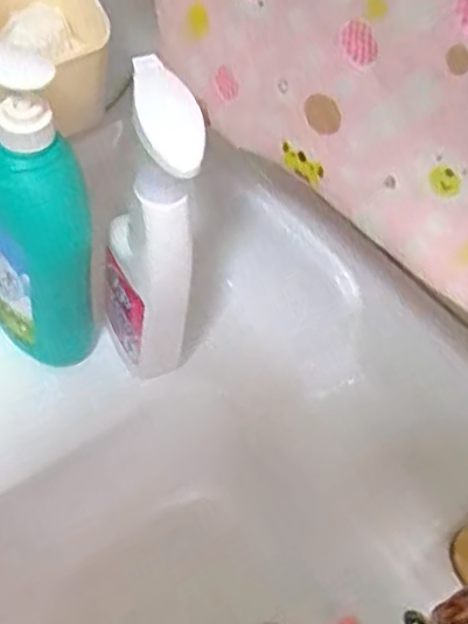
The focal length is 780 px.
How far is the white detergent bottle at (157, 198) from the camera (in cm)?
54.6
